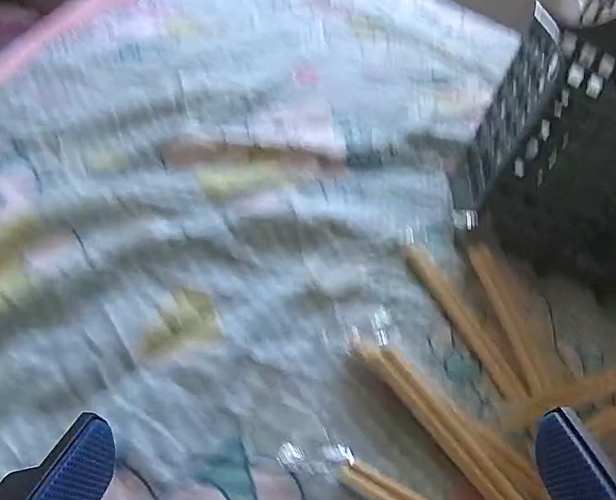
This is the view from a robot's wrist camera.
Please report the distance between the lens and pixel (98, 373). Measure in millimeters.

It's 166 mm away.

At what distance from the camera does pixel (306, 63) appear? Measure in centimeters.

36.4 cm or so.

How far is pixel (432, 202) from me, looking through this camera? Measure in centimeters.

I'd estimate 29.3 cm.

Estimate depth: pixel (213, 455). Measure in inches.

6.3 in.

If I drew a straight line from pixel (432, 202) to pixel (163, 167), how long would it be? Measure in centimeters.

Approximately 15.1 cm.

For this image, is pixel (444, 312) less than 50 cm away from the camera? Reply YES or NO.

YES.

